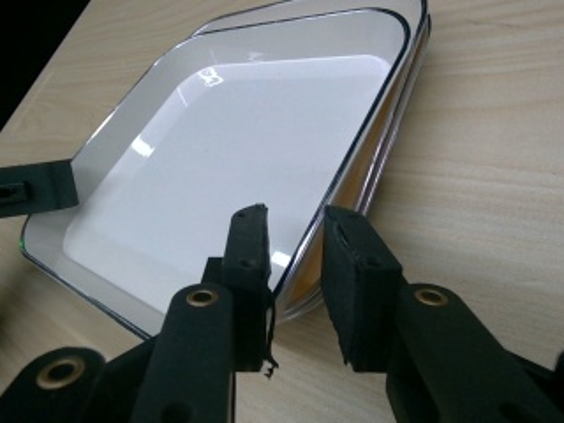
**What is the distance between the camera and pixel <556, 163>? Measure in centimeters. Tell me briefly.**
13 cm or so.

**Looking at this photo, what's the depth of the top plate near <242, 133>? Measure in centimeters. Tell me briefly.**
Estimated at 20 cm.

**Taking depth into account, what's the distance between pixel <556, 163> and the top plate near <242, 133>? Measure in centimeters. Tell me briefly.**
roughly 13 cm

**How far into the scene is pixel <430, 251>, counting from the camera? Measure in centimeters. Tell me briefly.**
Somewhere near 13 cm.

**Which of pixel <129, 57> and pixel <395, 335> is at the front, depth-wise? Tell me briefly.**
The closer one is pixel <395, 335>.

